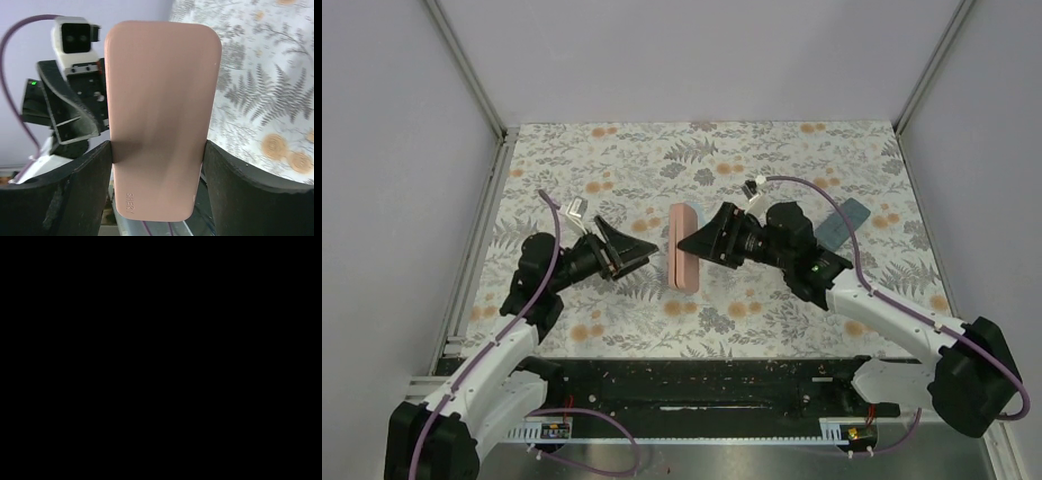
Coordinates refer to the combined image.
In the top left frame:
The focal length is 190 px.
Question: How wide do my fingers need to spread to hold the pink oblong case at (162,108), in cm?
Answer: 6.6

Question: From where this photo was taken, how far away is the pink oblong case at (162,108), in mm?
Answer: 123

